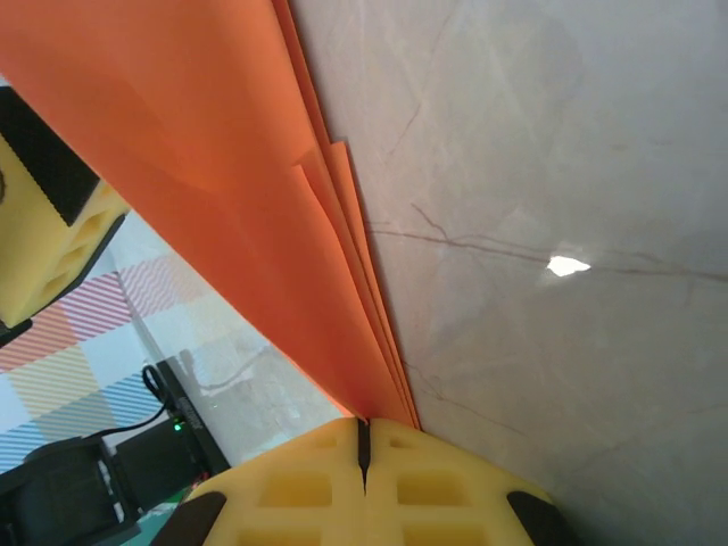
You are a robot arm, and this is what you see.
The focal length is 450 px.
depth at the surface at [327, 188]	7.4 centimeters
the surface at [364, 73] observed depth	6.3 centimeters
which farther the surface at [208, 30] vs the surface at [618, 201]	The surface at [208, 30]
range to the surface at [205, 105]	7.6 centimeters
the surface at [382, 94] camera distance	6.1 centimeters
